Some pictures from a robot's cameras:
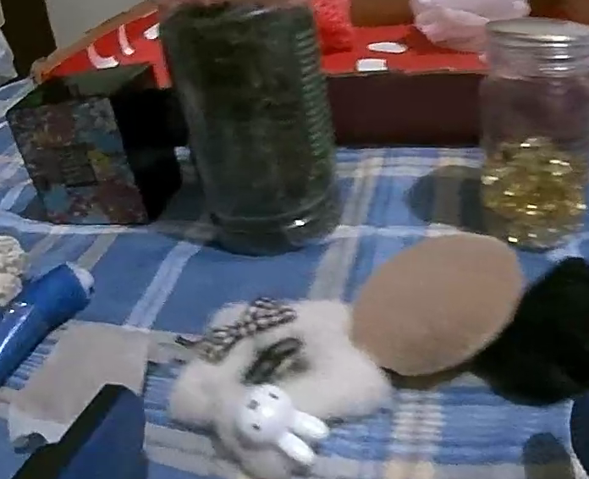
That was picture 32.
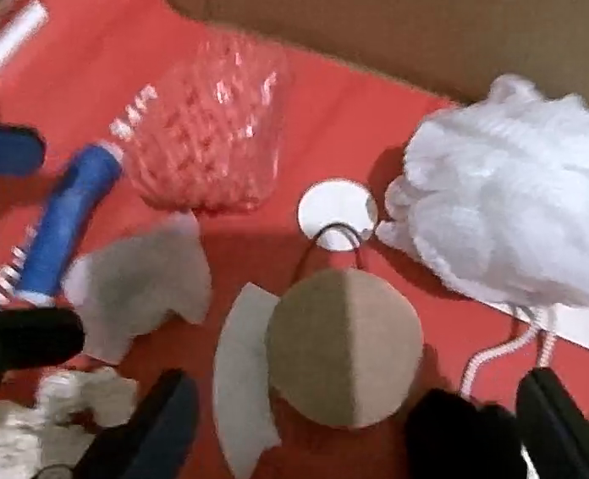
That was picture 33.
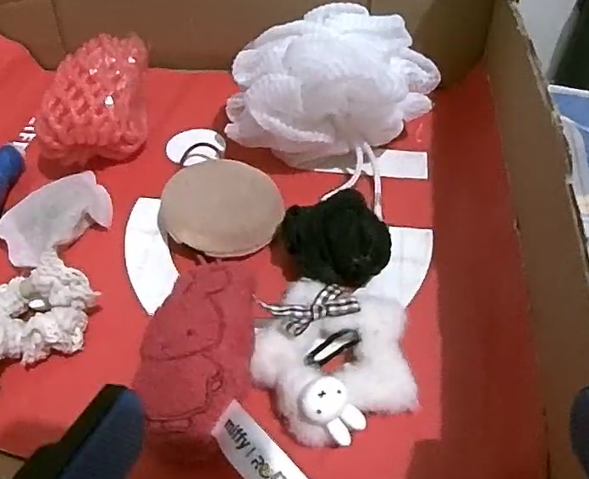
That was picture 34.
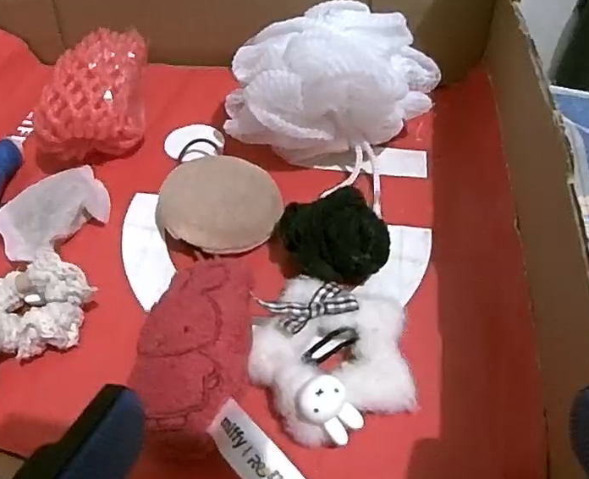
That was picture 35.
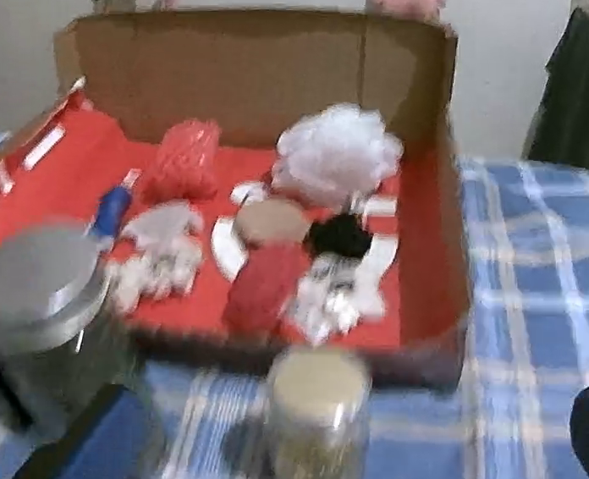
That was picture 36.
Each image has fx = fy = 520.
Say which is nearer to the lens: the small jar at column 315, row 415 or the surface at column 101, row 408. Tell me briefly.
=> That's the surface at column 101, row 408.
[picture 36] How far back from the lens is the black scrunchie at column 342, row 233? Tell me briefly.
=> Close to 34.9 cm.
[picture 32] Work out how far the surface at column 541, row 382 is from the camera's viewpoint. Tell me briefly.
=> I'd estimate 12.0 cm.
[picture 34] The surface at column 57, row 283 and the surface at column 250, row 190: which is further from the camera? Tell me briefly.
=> My answer is the surface at column 250, row 190.
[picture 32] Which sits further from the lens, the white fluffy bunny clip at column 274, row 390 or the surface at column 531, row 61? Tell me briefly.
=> That's the surface at column 531, row 61.
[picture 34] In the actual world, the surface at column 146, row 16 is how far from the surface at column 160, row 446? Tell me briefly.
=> My estimate is 25.4 cm.
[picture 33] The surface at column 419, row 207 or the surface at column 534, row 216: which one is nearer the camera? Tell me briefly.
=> That's the surface at column 534, row 216.
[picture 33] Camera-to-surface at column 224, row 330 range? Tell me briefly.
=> Close to 18.9 cm.
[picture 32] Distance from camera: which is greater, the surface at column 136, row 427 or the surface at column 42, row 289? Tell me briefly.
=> Looks like the surface at column 42, row 289.
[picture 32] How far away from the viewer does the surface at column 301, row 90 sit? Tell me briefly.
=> The depth is 17.3 cm.
